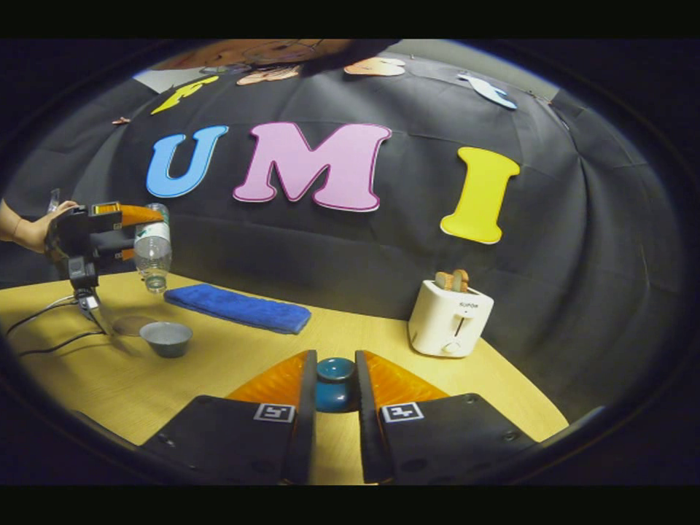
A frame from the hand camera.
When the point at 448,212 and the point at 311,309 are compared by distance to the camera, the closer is the point at 448,212.
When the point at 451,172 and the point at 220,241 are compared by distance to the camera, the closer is the point at 451,172.
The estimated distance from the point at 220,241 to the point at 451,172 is 677 mm.
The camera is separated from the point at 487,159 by 488 mm.
